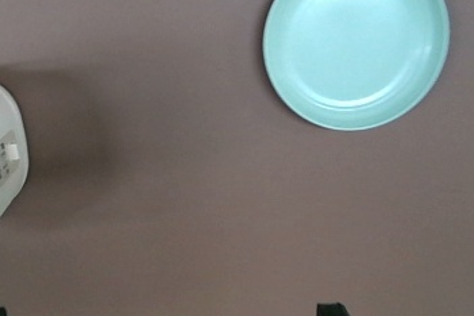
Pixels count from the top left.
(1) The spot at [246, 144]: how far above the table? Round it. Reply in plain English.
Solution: Relative to the table, the height of the spot at [246, 144] is 0 inches.
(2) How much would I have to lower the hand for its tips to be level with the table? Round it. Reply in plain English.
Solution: To bring its tips level with the table, the hand must descend 18 inches.
